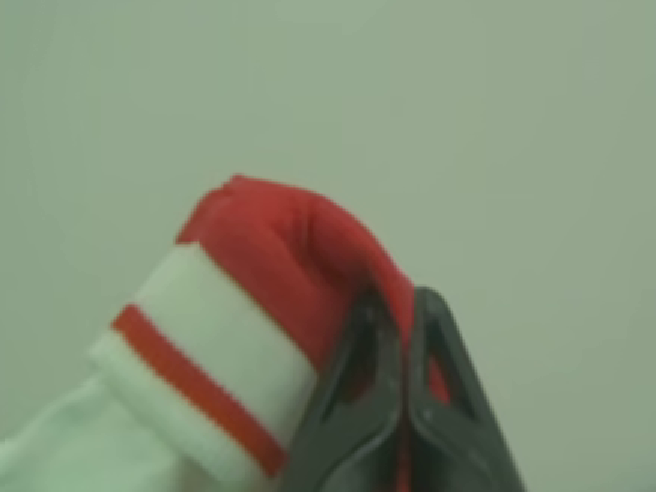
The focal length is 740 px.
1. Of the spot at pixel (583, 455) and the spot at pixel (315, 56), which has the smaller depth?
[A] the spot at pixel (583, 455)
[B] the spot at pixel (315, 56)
B
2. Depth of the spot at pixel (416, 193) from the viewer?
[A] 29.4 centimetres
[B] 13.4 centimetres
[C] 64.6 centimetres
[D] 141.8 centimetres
C
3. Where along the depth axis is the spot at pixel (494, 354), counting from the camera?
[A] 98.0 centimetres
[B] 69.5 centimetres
B
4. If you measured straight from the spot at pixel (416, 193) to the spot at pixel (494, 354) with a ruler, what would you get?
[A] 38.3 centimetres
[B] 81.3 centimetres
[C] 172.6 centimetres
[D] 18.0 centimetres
D
